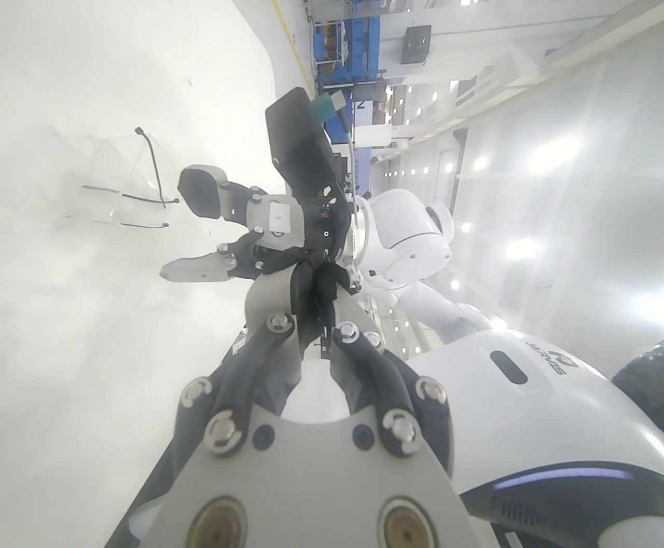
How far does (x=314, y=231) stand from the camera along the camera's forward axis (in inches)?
9.23

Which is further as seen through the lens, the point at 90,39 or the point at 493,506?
the point at 493,506

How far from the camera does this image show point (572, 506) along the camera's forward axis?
0.288 m

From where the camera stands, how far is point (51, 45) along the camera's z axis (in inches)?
6.78

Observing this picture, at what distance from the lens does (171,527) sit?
0.045 m

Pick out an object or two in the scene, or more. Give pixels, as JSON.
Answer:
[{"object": "zip ties", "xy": [156, 172]}]

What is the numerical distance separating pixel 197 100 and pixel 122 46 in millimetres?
120

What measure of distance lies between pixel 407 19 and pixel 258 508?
19.647 ft

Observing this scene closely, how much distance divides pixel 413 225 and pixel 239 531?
261 millimetres

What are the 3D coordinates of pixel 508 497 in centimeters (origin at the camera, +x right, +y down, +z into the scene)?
(25.5, 30.5, 31.3)

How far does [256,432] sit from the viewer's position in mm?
61

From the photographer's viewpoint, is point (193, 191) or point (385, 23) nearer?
point (193, 191)

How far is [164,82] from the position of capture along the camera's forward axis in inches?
11.01

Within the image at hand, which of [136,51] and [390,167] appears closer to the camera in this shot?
[136,51]

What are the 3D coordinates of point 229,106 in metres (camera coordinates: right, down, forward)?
(-0.168, -0.309, 0.432)

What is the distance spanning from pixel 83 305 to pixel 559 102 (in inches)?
231.34

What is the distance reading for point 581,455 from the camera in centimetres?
28.6

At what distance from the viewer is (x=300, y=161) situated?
13.7cm
